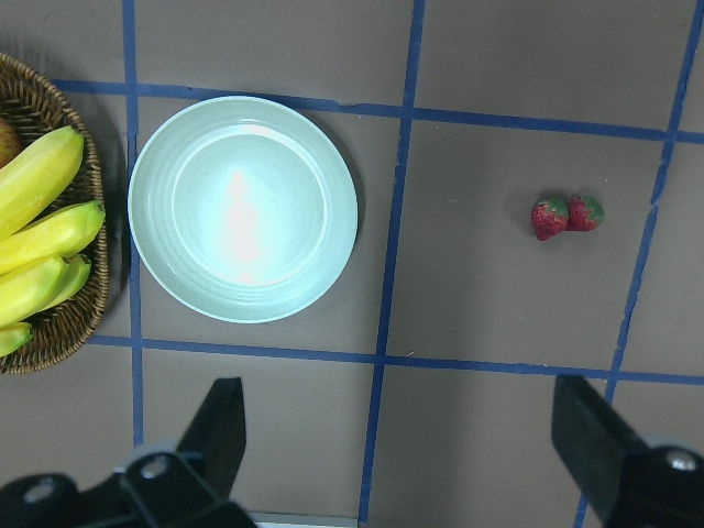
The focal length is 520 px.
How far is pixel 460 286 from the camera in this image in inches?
19.40

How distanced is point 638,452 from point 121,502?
4.01 inches

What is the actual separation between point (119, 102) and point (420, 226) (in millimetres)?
286

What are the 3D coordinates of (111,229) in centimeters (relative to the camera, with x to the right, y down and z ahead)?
(-22.9, -3.0, 47.2)

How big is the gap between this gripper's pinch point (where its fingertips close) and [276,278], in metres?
0.330

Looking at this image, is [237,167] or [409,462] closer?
[237,167]

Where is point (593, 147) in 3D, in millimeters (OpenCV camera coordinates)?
(209, -103, 462)

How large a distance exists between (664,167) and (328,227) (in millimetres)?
311

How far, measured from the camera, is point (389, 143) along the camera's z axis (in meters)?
0.456

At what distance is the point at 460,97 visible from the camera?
44.8 cm

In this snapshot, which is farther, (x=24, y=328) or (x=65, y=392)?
(x=65, y=392)

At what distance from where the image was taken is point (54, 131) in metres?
0.397

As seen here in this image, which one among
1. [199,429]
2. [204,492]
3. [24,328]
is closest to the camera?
[204,492]

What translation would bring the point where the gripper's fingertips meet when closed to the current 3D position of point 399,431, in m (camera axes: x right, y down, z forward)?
(0.029, 0.137, 0.374)

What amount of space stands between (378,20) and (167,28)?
177 mm

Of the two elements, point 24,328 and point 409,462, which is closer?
point 24,328

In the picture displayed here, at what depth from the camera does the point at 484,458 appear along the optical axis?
1.785 feet

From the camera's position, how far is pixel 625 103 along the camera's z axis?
0.452 meters

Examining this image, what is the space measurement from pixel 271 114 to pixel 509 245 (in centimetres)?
24.6

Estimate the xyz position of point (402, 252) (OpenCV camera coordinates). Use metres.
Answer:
(0.039, -0.009, 0.483)

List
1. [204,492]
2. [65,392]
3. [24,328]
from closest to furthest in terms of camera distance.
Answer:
[204,492]
[24,328]
[65,392]

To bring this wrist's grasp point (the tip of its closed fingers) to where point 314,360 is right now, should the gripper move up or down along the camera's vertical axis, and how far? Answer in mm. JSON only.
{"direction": "down", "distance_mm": 58}

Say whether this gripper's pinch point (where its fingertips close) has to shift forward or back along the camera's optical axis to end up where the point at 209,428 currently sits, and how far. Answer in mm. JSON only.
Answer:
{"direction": "back", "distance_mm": 44}

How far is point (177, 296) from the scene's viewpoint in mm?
461

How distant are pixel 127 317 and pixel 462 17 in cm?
40.8

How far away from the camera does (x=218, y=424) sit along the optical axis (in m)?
0.118

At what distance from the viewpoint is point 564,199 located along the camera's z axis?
474mm
